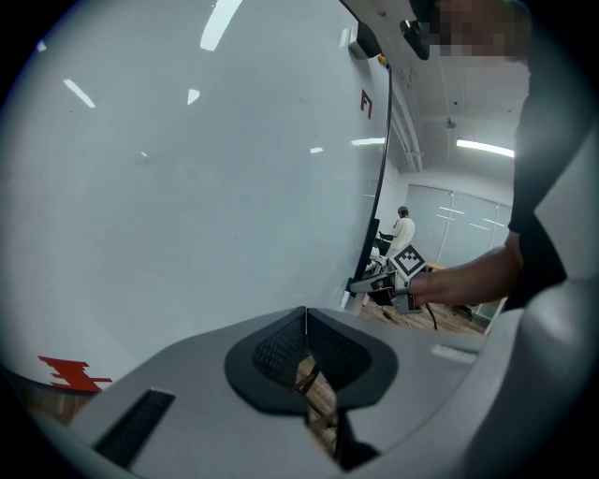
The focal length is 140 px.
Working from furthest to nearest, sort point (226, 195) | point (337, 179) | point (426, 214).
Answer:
point (426, 214), point (337, 179), point (226, 195)

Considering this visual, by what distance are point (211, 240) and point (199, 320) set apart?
0.099 meters

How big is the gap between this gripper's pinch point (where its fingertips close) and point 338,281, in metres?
0.241

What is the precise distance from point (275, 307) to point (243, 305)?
0.058 m

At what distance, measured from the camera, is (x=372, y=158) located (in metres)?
0.288

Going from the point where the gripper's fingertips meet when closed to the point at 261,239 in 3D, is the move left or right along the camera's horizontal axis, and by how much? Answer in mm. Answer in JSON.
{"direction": "left", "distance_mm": 55}

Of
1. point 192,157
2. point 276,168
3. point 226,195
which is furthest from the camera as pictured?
point 276,168

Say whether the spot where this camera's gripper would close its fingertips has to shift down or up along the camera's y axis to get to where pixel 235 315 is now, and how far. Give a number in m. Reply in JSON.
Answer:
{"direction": "down", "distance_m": 0.047}

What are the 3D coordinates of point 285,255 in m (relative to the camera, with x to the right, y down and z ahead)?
(-0.022, 0.023, 0.195)

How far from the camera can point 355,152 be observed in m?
0.238

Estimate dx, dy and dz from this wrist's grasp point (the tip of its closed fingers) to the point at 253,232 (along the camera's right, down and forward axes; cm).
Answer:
(-6.2, -6.1, 4.3)

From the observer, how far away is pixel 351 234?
31.0 cm

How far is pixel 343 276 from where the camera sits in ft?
1.122

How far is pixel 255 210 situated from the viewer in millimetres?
147

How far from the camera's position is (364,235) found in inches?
14.38

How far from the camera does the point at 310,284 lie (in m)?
0.255

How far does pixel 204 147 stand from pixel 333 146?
18.1 centimetres

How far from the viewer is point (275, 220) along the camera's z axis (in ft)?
0.551

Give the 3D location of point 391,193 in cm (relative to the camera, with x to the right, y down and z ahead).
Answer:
(201.0, -103.4, 276.3)

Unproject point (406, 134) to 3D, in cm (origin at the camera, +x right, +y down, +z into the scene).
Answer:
(169.4, -170.1, 164.7)

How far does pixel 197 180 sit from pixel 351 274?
1.277 feet

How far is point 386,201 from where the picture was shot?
8.626ft

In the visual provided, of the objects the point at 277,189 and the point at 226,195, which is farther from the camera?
the point at 277,189

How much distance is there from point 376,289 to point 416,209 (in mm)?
3674

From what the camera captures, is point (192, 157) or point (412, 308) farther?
point (412, 308)

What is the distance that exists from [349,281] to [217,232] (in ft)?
1.140
